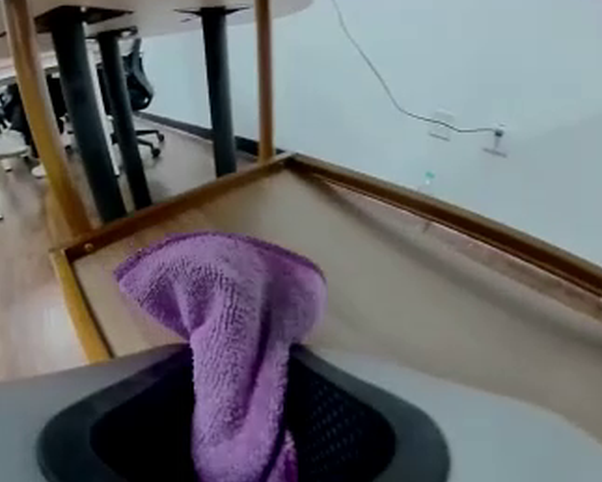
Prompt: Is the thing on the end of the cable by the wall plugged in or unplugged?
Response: Plugged in

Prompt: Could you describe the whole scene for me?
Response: A fuzzy purple cloth hangs in front of the camera, held at a dark gripper. Behind it is a flat tan surface with a wooden frame, next to a pale wall with a cable plugged into an outlet. In the background there are dark table legs and office chairs on a wood-look floor.

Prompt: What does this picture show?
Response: It shows a purple cloth held by a dark gripper in an office-like room, with a wood-framed surface behind it.

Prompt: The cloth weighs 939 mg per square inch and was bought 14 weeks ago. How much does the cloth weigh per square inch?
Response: 939 mg

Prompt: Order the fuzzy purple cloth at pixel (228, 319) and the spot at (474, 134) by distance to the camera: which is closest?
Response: the fuzzy purple cloth at pixel (228, 319)

